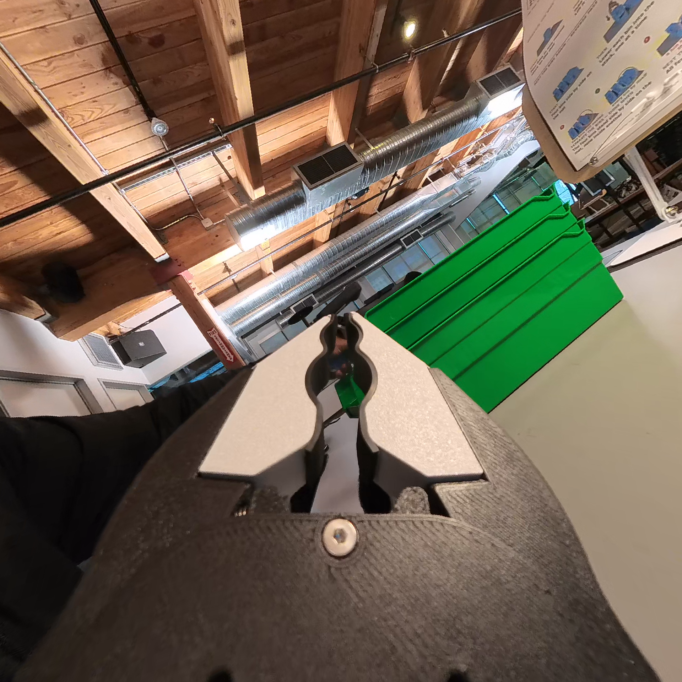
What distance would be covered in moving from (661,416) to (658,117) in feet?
1.712

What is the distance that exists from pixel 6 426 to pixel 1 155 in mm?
2828

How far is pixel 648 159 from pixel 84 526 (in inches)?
274.88

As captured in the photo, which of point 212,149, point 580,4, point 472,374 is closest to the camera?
point 472,374

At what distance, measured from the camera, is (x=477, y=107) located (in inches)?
142.92

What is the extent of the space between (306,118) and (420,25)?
1526 millimetres

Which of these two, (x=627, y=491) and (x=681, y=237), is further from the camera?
(x=681, y=237)

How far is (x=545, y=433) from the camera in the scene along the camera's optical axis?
0.686ft

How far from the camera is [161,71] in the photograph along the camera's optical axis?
205.5cm

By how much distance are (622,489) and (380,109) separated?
4.788 m

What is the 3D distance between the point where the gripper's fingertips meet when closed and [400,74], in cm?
466.8

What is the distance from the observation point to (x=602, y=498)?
0.139 m

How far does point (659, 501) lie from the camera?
0.123 meters

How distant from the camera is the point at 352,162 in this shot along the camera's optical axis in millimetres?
2980

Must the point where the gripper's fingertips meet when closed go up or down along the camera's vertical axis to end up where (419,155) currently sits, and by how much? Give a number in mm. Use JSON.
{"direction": "up", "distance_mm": 2345}

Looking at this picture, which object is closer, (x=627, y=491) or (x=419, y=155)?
(x=627, y=491)

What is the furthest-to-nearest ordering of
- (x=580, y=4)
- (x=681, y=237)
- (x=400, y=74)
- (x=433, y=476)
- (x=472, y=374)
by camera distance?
(x=400, y=74) → (x=580, y=4) → (x=681, y=237) → (x=472, y=374) → (x=433, y=476)

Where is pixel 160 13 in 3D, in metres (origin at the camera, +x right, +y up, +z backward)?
(-1.139, 2.063, -1.801)

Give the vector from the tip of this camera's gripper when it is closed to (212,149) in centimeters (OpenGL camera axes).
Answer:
(-122.0, 181.0, -257.7)

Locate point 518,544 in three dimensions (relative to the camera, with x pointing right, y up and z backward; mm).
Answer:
(33, -38, -54)

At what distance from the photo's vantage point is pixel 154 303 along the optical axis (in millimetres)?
4000

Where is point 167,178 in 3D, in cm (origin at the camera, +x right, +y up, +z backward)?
(-168.8, 158.5, -279.0)

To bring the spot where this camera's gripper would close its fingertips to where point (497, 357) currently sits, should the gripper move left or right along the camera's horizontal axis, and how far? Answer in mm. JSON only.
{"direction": "right", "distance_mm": 164}

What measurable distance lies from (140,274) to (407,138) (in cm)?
337.8

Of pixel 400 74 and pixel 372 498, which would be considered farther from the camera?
pixel 400 74

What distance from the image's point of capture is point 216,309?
15.911 ft

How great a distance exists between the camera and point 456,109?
3.530 meters
